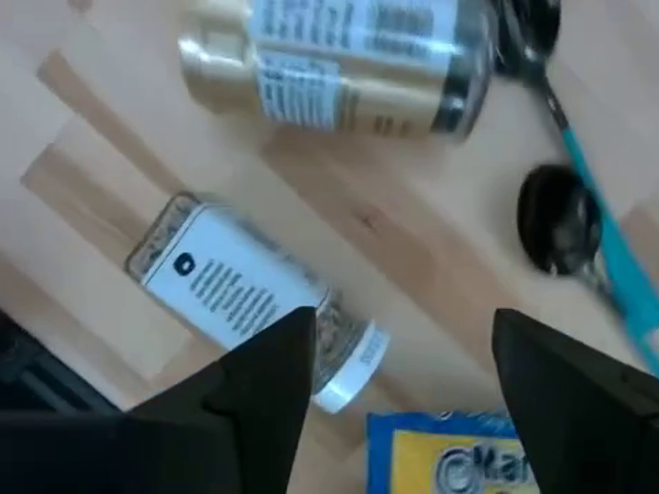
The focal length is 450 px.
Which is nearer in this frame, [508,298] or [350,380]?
[350,380]

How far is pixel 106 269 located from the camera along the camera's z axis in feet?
0.74

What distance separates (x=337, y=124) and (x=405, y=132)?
27mm

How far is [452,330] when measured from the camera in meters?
0.22

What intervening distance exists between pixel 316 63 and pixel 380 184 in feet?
0.24

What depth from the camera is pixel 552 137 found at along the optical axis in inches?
8.25

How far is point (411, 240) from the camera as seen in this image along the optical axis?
218mm

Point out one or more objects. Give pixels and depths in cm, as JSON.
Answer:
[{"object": "white label", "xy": [243, 297], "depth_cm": 18.1}, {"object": "gold-lidded jar", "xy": [353, 58], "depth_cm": 15.6}, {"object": "yellow-and-blue food packet", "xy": [464, 464], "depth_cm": 18.6}]

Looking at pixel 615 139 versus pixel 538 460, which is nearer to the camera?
pixel 538 460

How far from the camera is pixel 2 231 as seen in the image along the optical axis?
0.23 meters

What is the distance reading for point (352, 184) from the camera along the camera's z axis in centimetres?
21.7

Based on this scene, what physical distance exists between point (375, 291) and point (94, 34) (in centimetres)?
17.9

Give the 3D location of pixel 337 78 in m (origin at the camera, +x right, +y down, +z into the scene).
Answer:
(0.003, -0.060, 0.161)

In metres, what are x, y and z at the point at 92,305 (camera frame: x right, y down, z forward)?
(-0.117, 0.029, 0.229)

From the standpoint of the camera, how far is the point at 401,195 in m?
0.22

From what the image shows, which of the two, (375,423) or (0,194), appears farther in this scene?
(0,194)

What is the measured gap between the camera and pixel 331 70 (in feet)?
0.52

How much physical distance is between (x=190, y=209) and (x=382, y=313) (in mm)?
103
